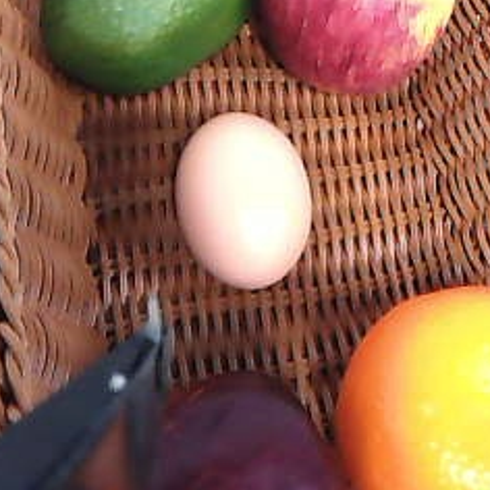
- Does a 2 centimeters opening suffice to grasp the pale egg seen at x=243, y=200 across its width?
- no
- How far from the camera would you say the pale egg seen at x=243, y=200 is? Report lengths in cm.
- approx. 29.6 centimeters
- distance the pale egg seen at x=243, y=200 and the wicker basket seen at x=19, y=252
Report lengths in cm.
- approx. 6.9 centimeters
